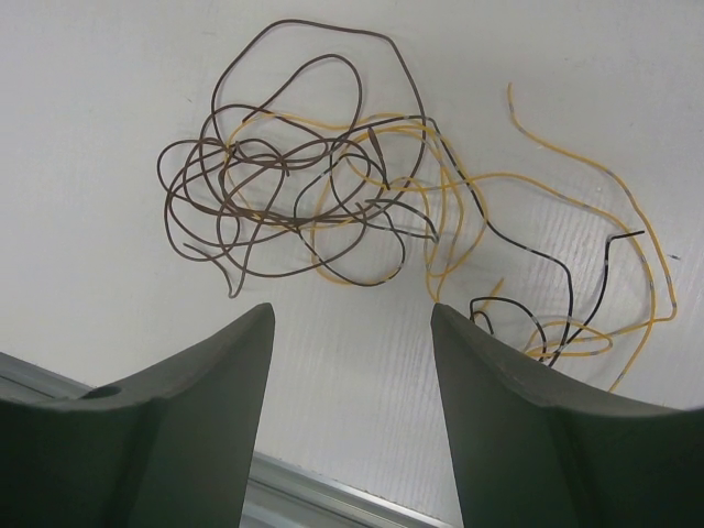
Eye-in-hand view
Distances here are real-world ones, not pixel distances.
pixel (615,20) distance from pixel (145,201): 29.7 cm
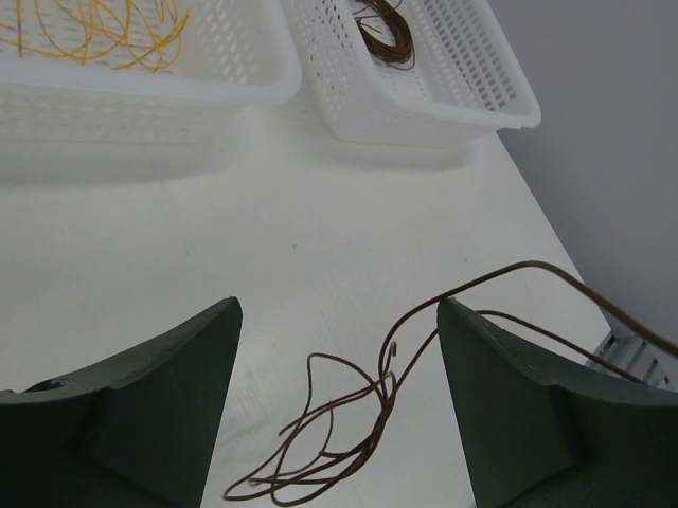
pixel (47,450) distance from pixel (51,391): 1.7 cm
